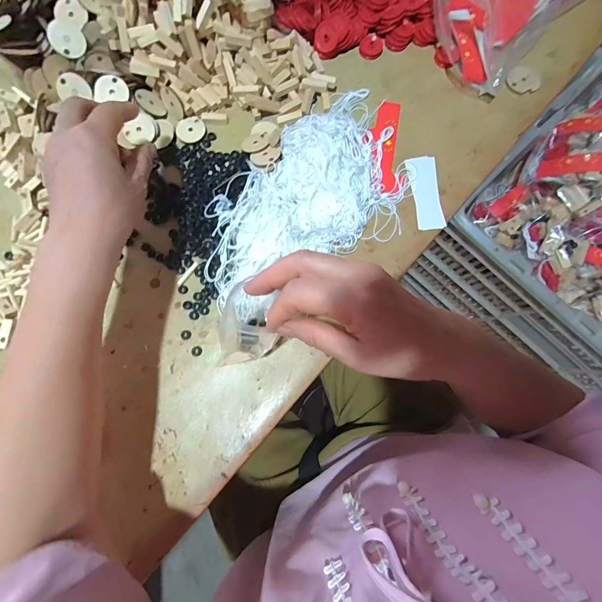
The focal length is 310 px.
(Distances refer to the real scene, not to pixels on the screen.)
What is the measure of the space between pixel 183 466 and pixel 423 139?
1.475 feet

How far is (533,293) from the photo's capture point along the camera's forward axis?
0.437m

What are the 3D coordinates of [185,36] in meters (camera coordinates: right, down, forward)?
(-0.129, -0.297, 0.349)

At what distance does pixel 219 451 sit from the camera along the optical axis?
309mm

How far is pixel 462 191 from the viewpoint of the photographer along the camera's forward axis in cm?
35.7

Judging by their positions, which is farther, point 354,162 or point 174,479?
point 354,162

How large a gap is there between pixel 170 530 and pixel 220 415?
0.387 ft

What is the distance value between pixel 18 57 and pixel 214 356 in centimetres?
39.5

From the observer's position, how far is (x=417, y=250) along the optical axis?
0.348m

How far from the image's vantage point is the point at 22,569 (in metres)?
0.187

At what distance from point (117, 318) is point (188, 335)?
0.079 metres

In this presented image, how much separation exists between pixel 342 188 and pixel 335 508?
328 millimetres

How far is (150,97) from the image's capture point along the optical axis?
368 mm

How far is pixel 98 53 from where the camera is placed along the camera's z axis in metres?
0.358

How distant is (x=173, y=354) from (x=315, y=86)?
0.352 meters

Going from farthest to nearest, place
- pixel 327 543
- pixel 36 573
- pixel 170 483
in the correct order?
pixel 170 483 > pixel 327 543 > pixel 36 573

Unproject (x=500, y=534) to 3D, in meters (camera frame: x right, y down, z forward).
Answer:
(0.140, 0.164, 0.219)

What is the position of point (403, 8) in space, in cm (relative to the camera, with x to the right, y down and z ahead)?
(12.3, -35.0, 37.2)

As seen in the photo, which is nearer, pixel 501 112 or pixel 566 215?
pixel 501 112

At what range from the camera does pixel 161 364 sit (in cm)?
32.8

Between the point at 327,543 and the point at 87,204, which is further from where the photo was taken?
the point at 327,543

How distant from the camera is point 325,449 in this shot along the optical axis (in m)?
0.444

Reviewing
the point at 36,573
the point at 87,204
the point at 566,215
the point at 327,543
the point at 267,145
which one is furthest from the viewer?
the point at 566,215
